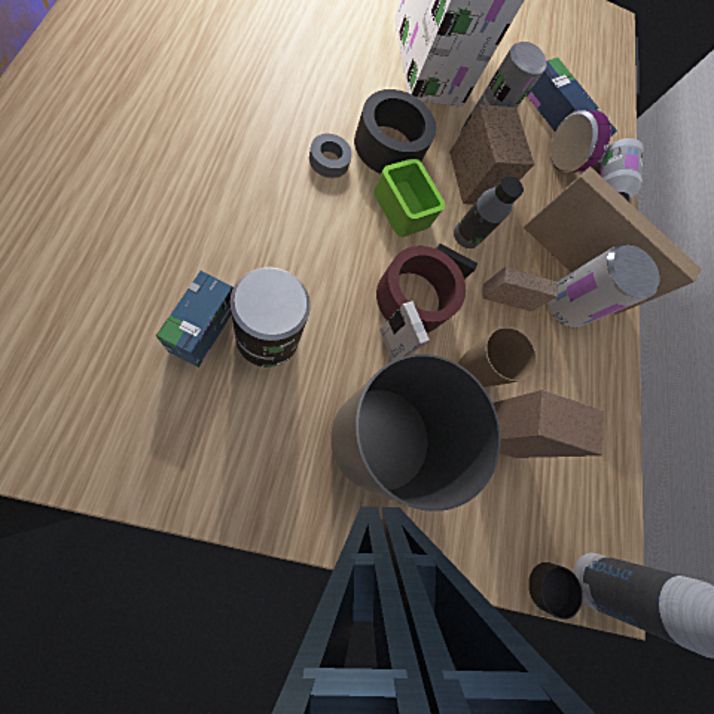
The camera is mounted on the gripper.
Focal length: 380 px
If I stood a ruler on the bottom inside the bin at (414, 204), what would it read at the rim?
3.6 centimetres

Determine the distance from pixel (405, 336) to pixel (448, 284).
11.7 centimetres

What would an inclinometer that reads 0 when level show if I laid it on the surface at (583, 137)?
90 deg

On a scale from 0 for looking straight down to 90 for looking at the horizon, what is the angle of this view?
22 deg

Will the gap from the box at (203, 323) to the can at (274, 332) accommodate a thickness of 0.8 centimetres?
Yes

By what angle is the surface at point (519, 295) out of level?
89 deg

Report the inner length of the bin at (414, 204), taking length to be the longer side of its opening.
7.2 centimetres

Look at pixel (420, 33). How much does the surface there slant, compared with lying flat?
90 deg

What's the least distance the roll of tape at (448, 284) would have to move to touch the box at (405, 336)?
0.7 centimetres

